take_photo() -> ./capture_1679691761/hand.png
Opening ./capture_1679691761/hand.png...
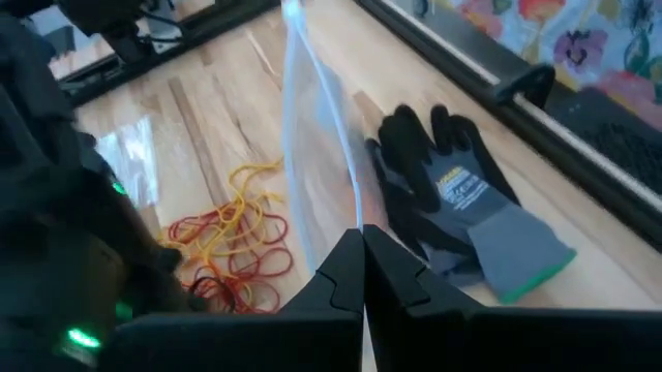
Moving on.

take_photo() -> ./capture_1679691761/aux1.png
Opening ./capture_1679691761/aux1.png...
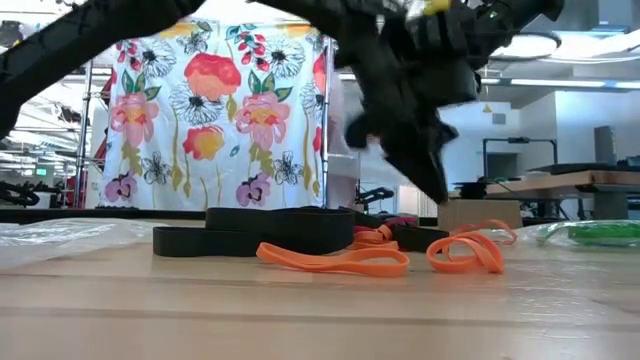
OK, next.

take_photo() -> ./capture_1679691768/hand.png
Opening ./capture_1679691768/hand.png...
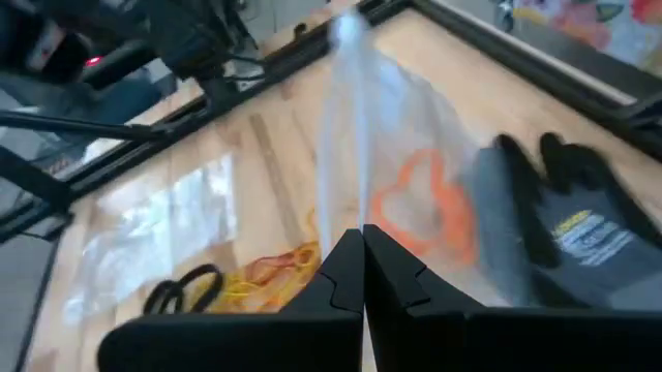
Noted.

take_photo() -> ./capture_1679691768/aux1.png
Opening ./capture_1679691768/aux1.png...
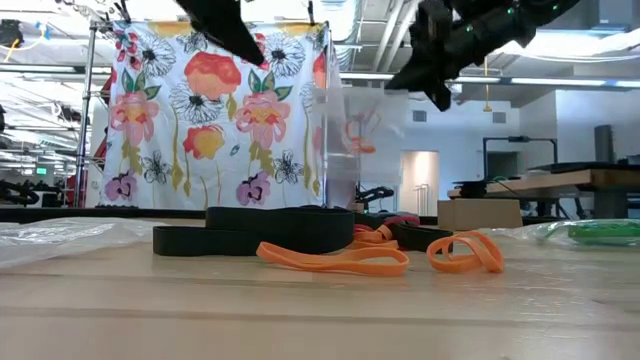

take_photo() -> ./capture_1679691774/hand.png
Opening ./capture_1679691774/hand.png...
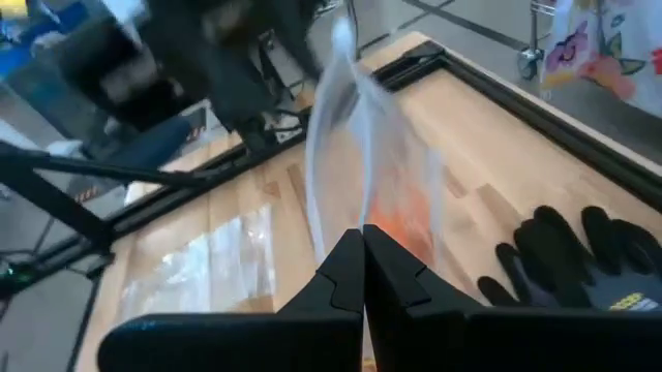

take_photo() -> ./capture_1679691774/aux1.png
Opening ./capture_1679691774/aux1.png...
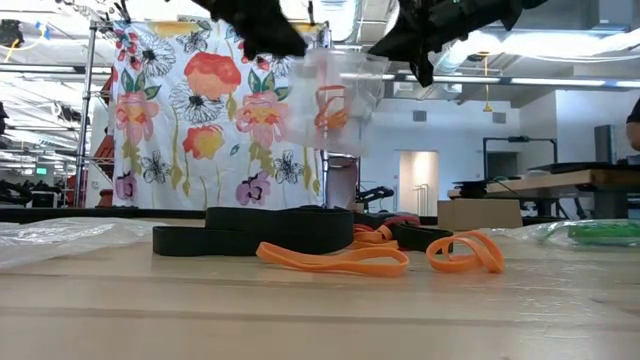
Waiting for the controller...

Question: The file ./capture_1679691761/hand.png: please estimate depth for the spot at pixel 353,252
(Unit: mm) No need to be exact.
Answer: 82 millimeters

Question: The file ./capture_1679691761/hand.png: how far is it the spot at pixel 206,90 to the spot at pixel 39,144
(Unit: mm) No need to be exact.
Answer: 438 millimeters

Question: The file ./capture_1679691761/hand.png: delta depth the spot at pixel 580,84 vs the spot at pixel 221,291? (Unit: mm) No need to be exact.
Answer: 759 millimeters

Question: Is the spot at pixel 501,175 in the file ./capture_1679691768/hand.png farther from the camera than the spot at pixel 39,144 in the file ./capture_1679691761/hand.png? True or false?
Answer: True

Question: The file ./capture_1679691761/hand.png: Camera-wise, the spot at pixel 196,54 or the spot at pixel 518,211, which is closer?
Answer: The spot at pixel 518,211

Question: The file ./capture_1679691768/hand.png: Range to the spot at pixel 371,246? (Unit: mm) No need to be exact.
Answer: 86 millimeters

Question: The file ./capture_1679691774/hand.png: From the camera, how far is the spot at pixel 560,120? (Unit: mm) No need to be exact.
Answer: 411 millimeters

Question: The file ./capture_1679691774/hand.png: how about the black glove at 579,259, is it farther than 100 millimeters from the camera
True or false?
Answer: True

